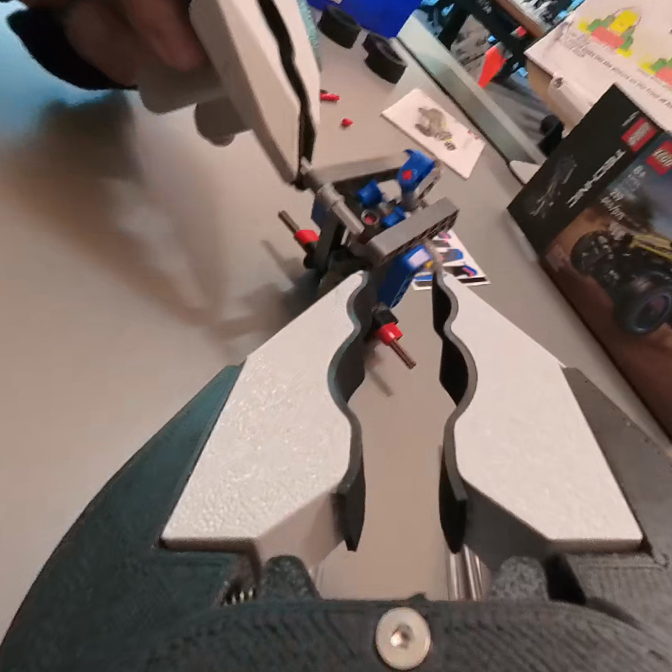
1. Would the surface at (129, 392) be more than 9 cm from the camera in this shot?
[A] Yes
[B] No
A
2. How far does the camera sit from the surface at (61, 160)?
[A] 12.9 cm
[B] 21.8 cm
B
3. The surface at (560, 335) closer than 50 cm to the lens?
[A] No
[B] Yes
B
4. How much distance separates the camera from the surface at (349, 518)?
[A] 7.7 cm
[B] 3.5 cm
A
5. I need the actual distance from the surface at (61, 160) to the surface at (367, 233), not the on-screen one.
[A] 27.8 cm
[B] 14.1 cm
B
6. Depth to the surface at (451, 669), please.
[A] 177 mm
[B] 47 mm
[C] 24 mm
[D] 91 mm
B
